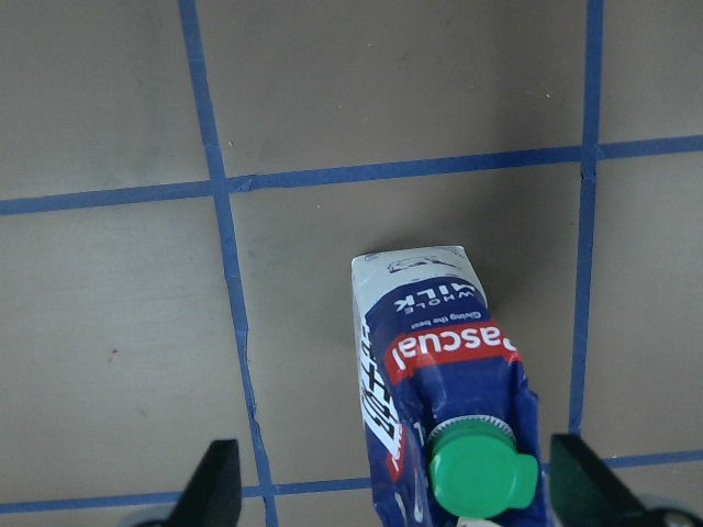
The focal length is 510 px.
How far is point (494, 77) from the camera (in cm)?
31.0
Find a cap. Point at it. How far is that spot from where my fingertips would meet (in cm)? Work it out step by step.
Where the fingertips would meet: pixel (392, 450), depth ≈ 16.0 cm
Cap: pixel (480, 471), depth ≈ 16.6 cm
Forward = object depth - fingertip depth = 16.6 - 16.0 = 0.6 cm
Right of the fingertips ≈ 2.9 cm
Down from the fingertips ≈ 0.9 cm
Total distance = sqrt(forward^2 + right^2 + down^2) = sqrt(0.6^2 + 2.9^2 + 0.9^2) = 3.1 cm
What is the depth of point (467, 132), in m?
0.32
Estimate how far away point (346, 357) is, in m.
0.37
